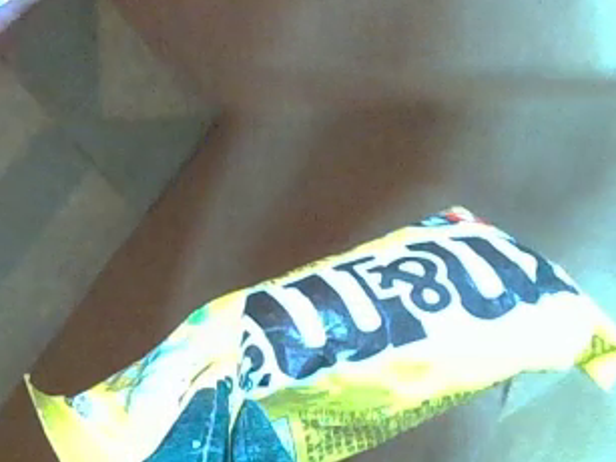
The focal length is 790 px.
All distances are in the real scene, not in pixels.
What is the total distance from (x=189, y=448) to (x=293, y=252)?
0.844 feet

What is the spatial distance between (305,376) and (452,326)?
0.102 feet

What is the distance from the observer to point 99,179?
1.309 feet

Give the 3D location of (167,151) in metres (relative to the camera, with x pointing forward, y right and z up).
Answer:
(0.419, -0.075, 0.041)

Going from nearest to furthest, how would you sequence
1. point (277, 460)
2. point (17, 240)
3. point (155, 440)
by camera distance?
point (277, 460)
point (155, 440)
point (17, 240)

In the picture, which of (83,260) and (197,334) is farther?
(83,260)

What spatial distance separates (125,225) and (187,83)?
0.08 metres

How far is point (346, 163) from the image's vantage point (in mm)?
375

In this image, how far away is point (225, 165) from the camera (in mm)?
413

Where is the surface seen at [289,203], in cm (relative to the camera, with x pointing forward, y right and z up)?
(38.2, -0.9, 1.2)

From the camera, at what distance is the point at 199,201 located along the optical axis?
1.333 ft

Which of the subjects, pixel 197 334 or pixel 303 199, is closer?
pixel 197 334

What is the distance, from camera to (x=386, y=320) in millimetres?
151

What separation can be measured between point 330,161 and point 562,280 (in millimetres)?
225

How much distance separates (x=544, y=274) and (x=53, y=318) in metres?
0.28

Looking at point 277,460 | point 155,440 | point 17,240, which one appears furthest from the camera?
point 17,240

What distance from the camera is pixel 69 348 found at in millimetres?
372

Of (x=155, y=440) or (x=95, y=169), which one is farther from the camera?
(x=95, y=169)

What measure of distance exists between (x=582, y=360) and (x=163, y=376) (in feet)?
0.28

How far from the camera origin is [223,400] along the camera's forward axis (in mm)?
133

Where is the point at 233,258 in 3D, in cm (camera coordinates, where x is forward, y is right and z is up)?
(37.6, -3.6, -1.3)

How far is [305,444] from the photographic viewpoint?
147mm

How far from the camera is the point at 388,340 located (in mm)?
148
